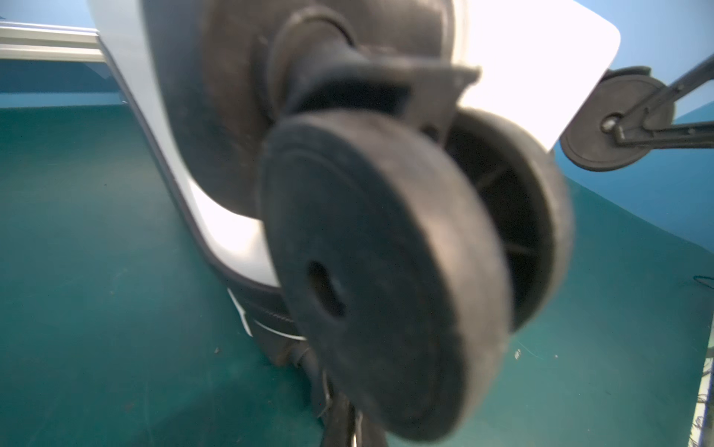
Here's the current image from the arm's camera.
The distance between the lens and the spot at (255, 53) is 2.1 inches.
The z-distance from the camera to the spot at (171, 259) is 8.7 inches.
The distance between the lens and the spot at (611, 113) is 6.7 inches.
